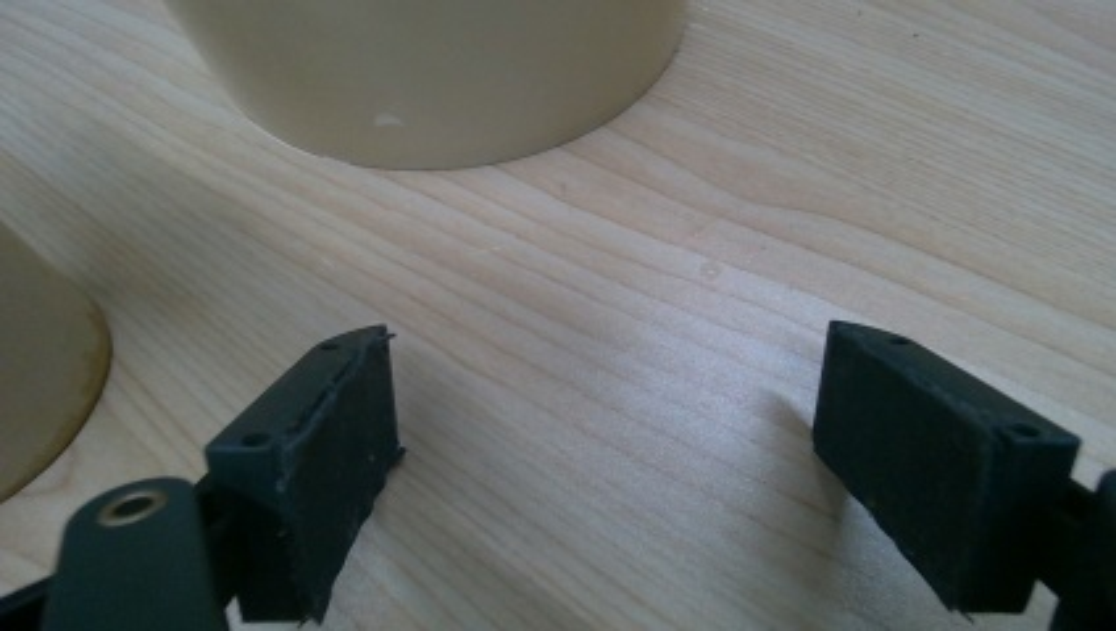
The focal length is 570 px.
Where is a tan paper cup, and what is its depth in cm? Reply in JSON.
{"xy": [396, 85], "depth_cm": 11.2}
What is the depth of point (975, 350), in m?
0.111
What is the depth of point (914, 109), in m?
0.144
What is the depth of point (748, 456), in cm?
10.1
